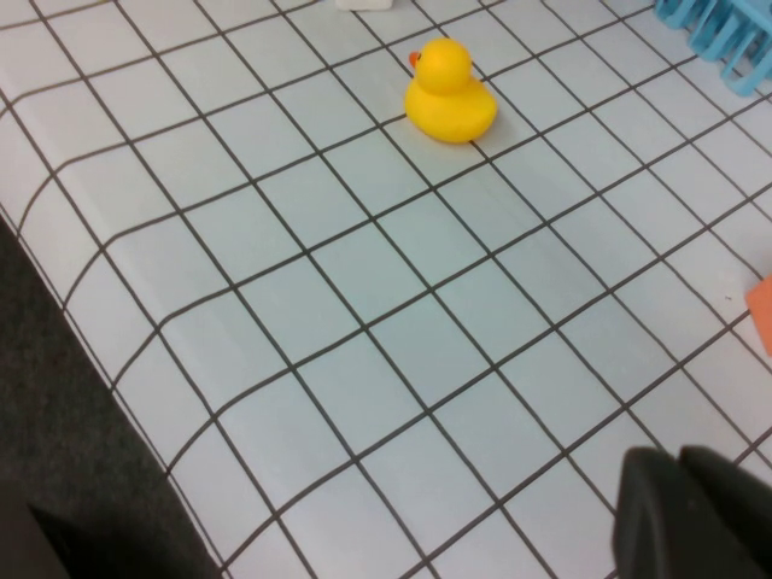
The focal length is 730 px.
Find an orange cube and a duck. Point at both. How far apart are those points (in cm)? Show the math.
Orange cube: pixel (760, 296), depth ~ 36.5 cm
Duck: pixel (449, 103), depth ~ 37.9 cm
Offset in the image plane ~ 18.3 cm
Depth offset = 37.9 - 36.5 = 1.4 cm
Total distance = sqrt(offset in the image plane**2 + depth offset**2) = sqrt(18.3**2 + 1.4**2) = 18.4 cm
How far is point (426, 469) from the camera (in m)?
0.303
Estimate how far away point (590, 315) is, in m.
0.355
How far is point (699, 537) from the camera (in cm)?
8.5
